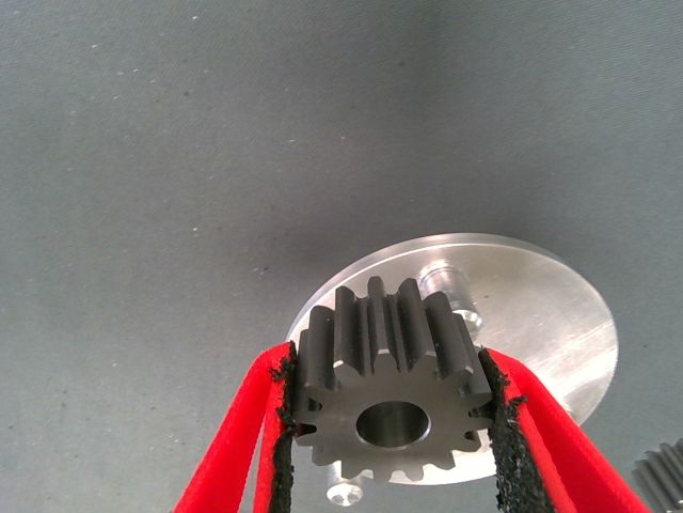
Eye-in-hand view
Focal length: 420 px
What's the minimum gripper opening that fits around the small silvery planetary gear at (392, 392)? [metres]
Approximately 0.038 m.
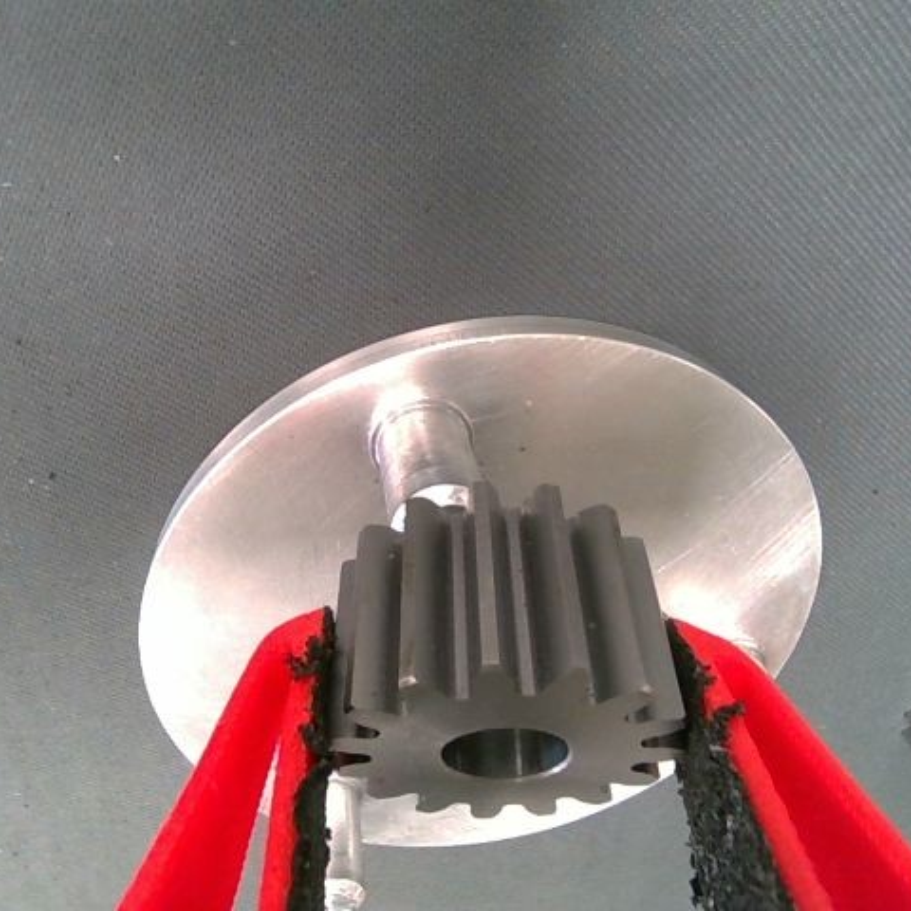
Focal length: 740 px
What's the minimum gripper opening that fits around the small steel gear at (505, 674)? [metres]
Approximately 0.037 m.
